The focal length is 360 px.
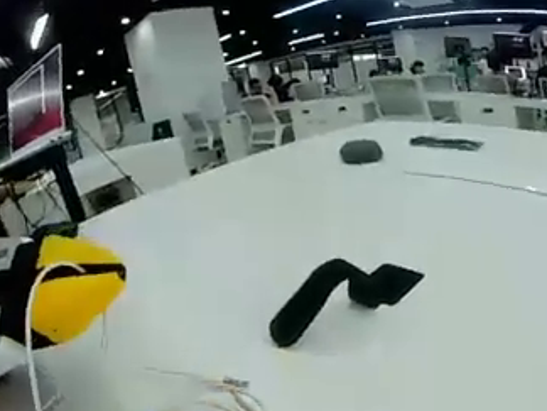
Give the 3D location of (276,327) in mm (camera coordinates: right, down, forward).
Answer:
(2, 70, 197)

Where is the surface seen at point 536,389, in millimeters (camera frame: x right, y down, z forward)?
(133, 82, 123)

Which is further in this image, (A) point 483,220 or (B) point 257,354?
(A) point 483,220

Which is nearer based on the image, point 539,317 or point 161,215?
point 539,317

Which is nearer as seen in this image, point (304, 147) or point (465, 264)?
point (465, 264)

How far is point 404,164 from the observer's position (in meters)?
0.56

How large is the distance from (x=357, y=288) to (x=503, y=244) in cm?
15.5

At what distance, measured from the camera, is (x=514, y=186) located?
399 millimetres

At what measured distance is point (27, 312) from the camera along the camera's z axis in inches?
5.08

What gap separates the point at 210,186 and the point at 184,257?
300mm

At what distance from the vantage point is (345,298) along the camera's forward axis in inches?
9.18

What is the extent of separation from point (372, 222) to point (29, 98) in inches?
38.51

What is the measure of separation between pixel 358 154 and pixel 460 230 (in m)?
0.33

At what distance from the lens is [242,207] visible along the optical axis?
480 mm

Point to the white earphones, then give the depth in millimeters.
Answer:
(215, 403), 160 millimeters

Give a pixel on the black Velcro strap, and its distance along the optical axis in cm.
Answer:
(311,300), 19.6 cm

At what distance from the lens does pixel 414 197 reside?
40.5 centimetres

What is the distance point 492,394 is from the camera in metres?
0.13

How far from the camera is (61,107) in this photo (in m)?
0.75
